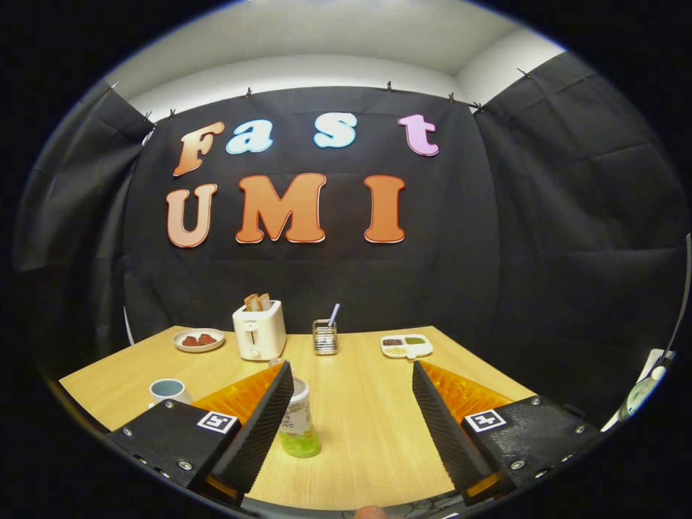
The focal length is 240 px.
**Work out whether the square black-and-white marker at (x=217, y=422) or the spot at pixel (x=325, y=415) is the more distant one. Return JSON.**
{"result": "spot at pixel (x=325, y=415)"}

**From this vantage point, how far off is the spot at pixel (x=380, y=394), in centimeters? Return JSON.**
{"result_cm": 42.7}

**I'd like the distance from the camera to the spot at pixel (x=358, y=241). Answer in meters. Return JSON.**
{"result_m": 0.892}

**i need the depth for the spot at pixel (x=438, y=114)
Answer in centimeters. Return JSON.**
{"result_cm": 95.3}

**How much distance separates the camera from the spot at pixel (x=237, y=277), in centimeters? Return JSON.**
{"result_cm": 89.0}

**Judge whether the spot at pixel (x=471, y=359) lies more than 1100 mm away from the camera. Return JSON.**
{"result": false}

